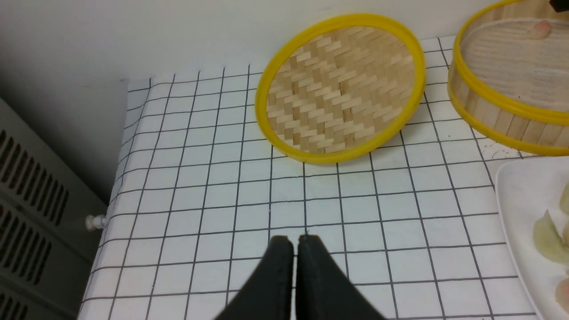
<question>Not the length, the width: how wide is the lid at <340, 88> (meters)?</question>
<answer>roughly 0.260 m</answer>
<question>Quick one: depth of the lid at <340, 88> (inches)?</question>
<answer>Roughly 24.8 in from the viewpoint.</answer>
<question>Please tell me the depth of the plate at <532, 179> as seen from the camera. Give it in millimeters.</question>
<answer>Roughly 494 mm.</answer>
